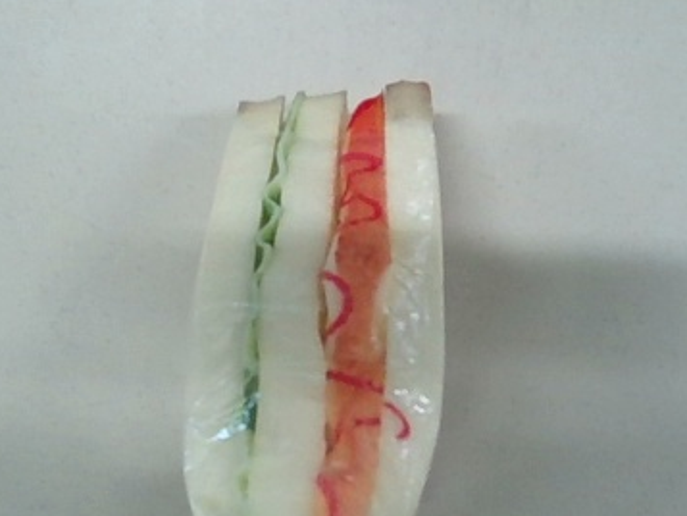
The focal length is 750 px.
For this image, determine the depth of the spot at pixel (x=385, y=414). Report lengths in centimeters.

about 13.0 centimeters

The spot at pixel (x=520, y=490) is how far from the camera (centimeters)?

about 23.1 centimeters

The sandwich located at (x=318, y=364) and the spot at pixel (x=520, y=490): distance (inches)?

about 5.0 inches

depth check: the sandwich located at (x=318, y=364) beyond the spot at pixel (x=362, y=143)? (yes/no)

no

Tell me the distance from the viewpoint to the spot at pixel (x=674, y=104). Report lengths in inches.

about 8.2 inches

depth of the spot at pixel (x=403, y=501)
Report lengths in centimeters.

about 12.6 centimeters

